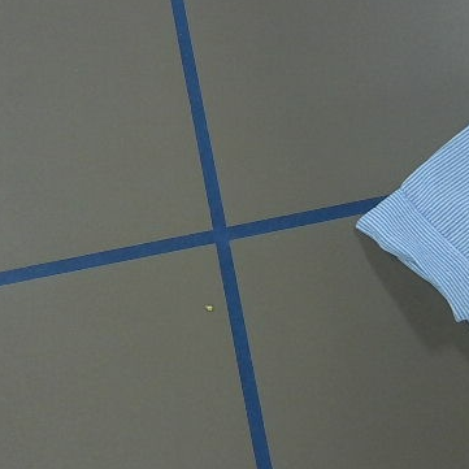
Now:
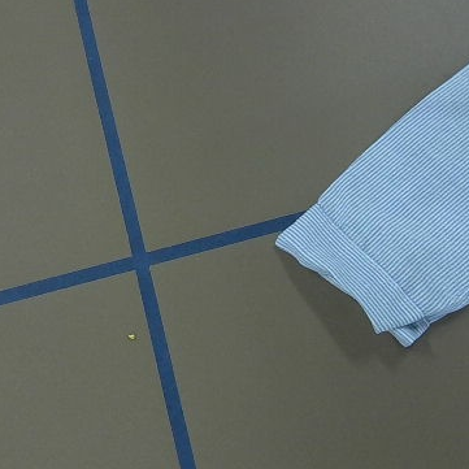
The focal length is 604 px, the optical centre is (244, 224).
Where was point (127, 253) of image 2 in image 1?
[208, 227]
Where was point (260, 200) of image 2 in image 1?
[342, 182]
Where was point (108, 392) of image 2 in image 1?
[184, 361]
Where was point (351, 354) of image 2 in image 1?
[427, 340]
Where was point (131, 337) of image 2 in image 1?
[209, 308]
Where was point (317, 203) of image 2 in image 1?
[400, 188]
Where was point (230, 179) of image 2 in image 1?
[313, 160]
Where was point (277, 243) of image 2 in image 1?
[358, 226]
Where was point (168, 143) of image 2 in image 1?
[253, 121]
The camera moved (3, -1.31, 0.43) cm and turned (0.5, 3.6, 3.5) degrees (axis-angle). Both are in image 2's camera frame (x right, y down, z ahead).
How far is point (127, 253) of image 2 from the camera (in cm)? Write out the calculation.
Match in image 1: (208, 227)
Lens distortion: small
With the camera's turn undone = (208, 227) rotated by (-0.5, -3.6, -3.5) degrees = (170, 236)
Disparity in x = 170 - 127 = 43 px
Pixels from centre = 170 - 244 = -74 px
Depth = (focal length · move right - pixels from centre · move ahead) / disparity = (604 · 3 - (-74) · 0.43) / 43 = (1812 - (-31.82)) / 43 = 1843.82 / 43 = 42.9 cm
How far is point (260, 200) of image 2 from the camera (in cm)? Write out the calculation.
Match in image 1: (342, 182)
Lens distortion: small
With the camera's turn undone = (342, 182) rotated by (-0.5, -3.6, -3.5) degrees = (301, 183)
Disparity in x = 301 - 260 = 41 px
Pixels from centre = 301 - 244 = 57 px
Depth = (focal length · move right - pixels from centre · move ahead) / disparity = (604 · 3 - 57 · 0.43) / 41 = (1812 - 24.51) / 41 = 1787.49 / 41 = 43.6 cm
